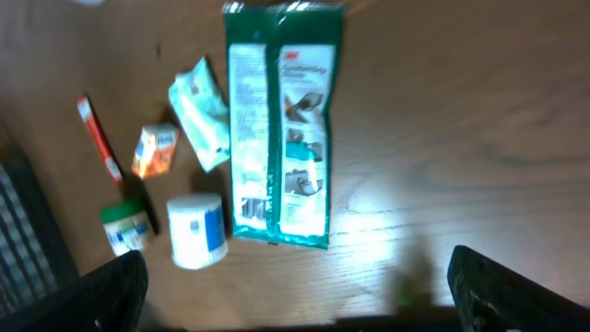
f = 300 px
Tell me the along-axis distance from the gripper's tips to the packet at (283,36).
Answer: About 307 millimeters.
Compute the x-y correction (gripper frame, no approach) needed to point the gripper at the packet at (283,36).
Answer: Left by 13 millimeters; up by 63 millimeters.
